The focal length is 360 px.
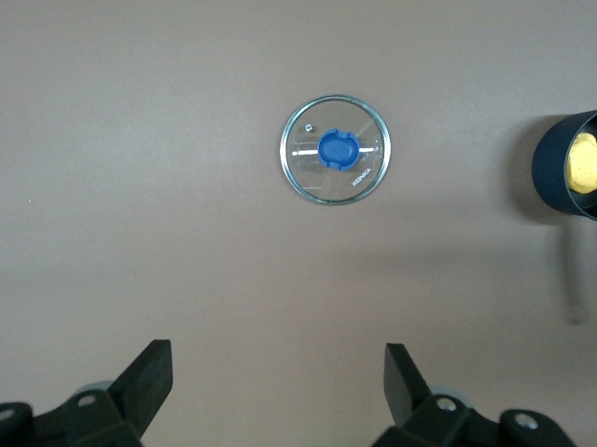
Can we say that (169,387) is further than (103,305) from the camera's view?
No

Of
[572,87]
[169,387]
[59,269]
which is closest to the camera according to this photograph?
[169,387]

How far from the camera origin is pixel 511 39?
0.547m

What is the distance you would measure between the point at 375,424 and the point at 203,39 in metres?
0.707

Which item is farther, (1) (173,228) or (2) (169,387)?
(1) (173,228)

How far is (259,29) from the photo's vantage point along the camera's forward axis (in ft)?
1.794

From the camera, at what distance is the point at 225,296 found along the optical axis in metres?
0.612

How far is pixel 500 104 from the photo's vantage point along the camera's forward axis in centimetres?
56.2

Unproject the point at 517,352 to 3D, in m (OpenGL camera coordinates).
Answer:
(0.375, -0.217, -0.622)

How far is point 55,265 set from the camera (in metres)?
0.606

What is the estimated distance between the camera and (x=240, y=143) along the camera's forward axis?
57.4 centimetres

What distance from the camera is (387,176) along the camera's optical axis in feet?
1.905

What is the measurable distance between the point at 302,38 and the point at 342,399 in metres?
0.606

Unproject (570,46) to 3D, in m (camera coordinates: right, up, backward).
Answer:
(0.411, 0.277, -0.548)

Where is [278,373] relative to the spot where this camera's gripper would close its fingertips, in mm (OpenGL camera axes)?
(-30, -195, -467)

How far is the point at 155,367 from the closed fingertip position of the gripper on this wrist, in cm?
5.5

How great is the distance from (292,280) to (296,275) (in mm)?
12

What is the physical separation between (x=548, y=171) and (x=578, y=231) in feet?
0.458

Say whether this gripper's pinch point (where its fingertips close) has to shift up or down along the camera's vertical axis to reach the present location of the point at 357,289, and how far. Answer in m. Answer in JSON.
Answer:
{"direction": "down", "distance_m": 0.041}

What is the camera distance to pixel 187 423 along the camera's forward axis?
648 mm

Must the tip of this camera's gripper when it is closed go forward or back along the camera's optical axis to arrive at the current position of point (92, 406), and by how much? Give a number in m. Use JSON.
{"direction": "back", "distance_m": 0.063}

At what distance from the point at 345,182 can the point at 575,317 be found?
0.459 metres

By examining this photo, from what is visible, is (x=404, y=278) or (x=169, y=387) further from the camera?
(x=404, y=278)

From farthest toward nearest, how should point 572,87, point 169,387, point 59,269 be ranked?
point 59,269
point 572,87
point 169,387

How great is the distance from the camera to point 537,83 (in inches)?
21.92

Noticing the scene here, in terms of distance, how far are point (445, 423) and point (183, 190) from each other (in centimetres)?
55.2

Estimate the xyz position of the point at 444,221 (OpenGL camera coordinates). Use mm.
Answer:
(234, 10, -591)
